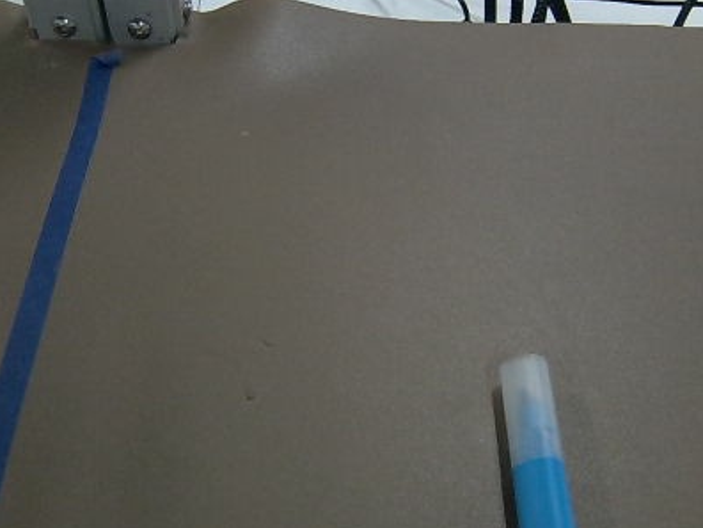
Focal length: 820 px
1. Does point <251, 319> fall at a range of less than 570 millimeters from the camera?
Yep.
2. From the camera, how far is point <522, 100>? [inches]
14.2 inches.
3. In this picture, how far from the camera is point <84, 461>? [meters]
0.242 meters.
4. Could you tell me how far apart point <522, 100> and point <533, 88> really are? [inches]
0.4 inches.
